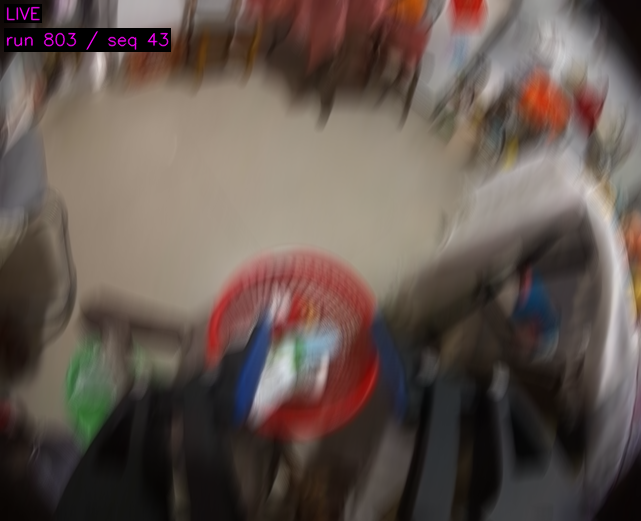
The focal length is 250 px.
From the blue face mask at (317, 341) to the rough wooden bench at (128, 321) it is 22.1 cm.
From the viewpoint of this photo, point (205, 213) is 75.3 cm away.
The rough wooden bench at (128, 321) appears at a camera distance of 18.2 cm.
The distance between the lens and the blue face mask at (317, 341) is 29.7 cm.
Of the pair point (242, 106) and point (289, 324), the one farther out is point (242, 106).
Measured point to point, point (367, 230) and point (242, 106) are 90.3 cm apart.
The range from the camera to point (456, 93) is 169.9 cm.
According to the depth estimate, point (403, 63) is 131.9 cm from the camera.
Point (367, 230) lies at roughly 95.8 cm from the camera.
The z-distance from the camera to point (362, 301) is 31.2 cm.
